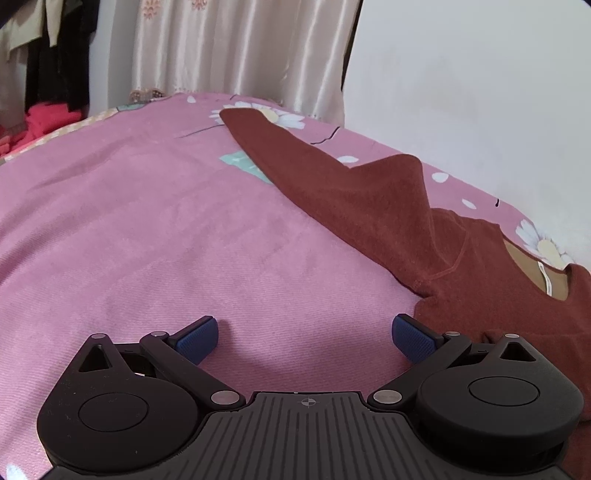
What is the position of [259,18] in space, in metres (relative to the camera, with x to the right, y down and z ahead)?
(-0.113, -0.548, 0.467)

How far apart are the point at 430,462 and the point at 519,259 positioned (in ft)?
1.173

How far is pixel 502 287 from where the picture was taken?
0.766ft

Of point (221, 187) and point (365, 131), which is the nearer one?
point (221, 187)

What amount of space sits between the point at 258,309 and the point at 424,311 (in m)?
0.117

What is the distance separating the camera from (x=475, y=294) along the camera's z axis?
0.709ft

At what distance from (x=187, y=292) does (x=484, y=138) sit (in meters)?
0.476

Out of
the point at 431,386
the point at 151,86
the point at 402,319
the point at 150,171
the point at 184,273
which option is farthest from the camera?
the point at 151,86

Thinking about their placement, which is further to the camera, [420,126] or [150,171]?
[420,126]

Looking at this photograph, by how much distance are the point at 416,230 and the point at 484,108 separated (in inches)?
11.96

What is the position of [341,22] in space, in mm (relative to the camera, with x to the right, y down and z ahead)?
(63, -423, 375)

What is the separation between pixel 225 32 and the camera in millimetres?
517

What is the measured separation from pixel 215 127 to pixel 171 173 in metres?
0.171

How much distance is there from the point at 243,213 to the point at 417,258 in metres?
0.164

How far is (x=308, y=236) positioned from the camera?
0.813 ft

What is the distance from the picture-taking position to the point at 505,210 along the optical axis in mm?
383

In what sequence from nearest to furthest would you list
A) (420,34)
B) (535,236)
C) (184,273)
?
(184,273)
(420,34)
(535,236)

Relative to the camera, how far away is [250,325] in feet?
0.541

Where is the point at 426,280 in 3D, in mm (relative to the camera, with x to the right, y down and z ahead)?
(97, 23, 209)

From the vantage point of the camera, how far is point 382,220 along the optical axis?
9.99 inches

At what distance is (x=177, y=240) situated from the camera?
20.5 centimetres

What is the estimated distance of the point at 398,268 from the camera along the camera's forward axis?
222mm

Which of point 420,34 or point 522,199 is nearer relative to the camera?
point 420,34
